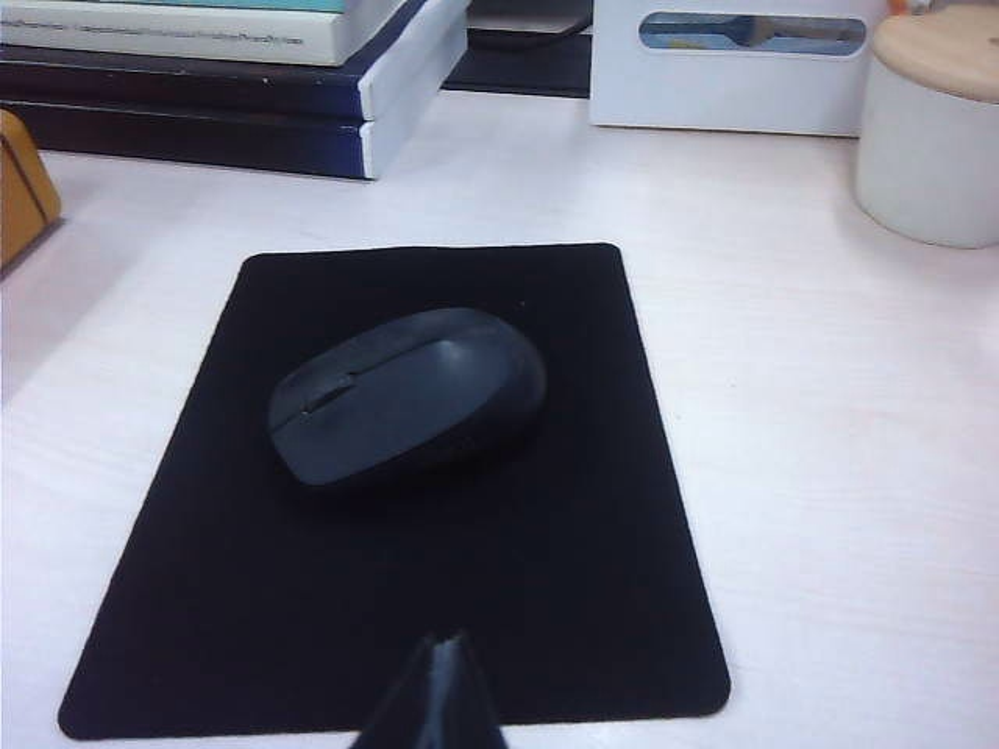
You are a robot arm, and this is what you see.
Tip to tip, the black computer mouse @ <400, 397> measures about 9.8cm.
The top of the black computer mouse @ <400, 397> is 3.8cm above the work surface.
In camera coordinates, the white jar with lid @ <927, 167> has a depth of 32.1cm.
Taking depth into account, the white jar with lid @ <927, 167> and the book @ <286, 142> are 32.4cm apart.
